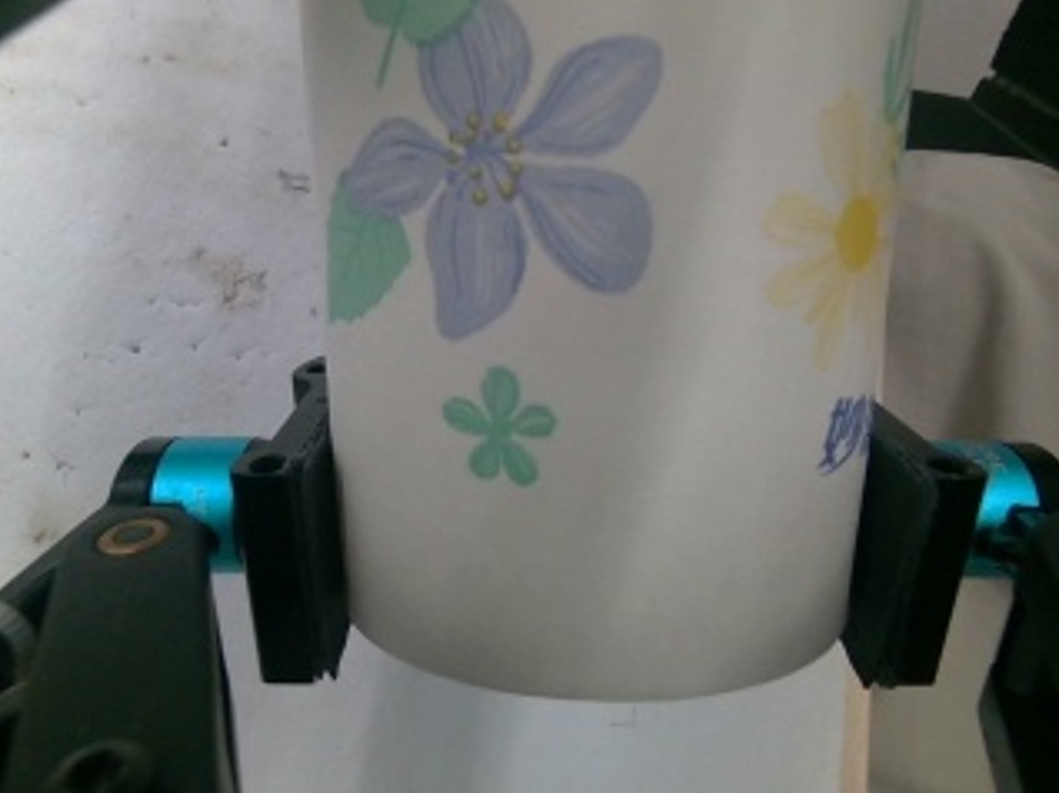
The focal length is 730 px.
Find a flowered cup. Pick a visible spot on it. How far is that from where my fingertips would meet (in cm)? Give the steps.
Where the fingertips would meet: at (571, 440), depth ~ 11.4 cm
Flowered cup: at (604, 158), depth ~ 4.6 cm
Ahead = object depth - fingertip depth = 4.6 - 11.4 = -6.8 cm
Right of the fingertips ~ -0.4 cm
Down from the fingertips ~ -2.2 cm
Straight-line distance = sqrt(ahead**2 + right**2 + down**2) = sqrt((-6.8)**2 + (-0.4)**2 + (-2.2)**2) = 7.2 cm
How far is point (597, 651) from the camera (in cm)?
5.4
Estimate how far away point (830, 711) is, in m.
0.20
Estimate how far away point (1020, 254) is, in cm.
35.4
